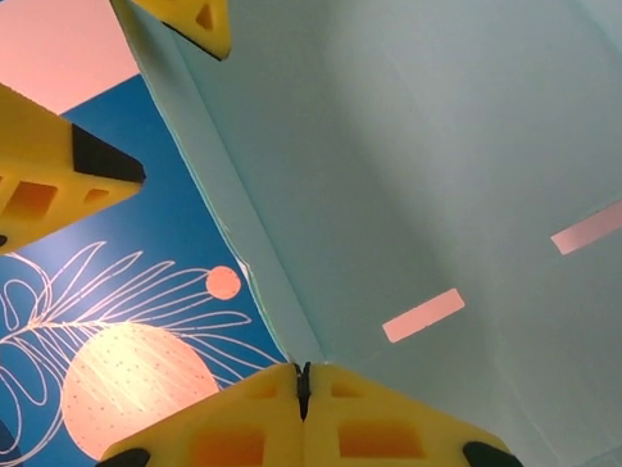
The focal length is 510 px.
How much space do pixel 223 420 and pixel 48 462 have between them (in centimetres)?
60.7

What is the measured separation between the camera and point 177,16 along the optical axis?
104 mm

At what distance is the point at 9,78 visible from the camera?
19.42 inches

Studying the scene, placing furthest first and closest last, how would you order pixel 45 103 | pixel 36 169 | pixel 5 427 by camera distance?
pixel 5 427 > pixel 45 103 > pixel 36 169

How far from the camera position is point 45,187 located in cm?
11.6

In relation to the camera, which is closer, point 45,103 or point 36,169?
point 36,169

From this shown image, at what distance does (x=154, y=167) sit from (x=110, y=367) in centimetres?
22.2

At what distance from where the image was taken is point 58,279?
20.84 inches

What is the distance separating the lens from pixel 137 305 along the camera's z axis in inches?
21.04

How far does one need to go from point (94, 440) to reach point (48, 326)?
0.448ft

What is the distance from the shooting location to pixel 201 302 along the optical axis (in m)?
0.534

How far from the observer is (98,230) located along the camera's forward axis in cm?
52.2

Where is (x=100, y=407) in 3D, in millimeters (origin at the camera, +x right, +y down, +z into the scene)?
(-229, 189, 552)

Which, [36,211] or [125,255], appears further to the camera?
[125,255]

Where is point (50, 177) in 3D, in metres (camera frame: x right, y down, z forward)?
(-0.059, -0.013, 0.111)

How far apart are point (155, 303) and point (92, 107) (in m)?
0.213

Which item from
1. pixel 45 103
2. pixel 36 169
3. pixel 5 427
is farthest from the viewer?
pixel 5 427

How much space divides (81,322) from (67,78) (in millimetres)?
255

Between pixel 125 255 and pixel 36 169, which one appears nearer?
pixel 36 169

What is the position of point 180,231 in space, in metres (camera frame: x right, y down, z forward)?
(-0.136, -0.002, 0.522)

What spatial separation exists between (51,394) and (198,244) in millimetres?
234

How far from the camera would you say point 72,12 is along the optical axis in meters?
0.484

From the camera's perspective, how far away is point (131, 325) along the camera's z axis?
1.764 ft
